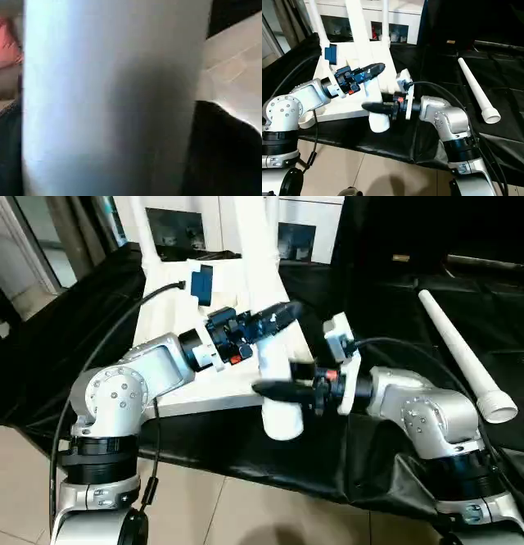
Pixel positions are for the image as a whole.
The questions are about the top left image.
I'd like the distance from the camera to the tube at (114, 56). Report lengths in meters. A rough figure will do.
From where the picture was taken, the tube at (114, 56) is about 0.06 m away.
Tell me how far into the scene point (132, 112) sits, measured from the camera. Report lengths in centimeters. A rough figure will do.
The distance from the camera to point (132, 112) is 6 cm.
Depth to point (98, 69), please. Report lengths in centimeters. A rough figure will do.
The camera sees point (98, 69) at a depth of 6 cm.
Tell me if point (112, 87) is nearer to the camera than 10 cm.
Yes.
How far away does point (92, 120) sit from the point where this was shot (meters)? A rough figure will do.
From the lens, point (92, 120) is about 0.06 m away.
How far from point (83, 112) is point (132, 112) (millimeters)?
The distance separating point (132, 112) and point (83, 112) is roughly 10 mm.
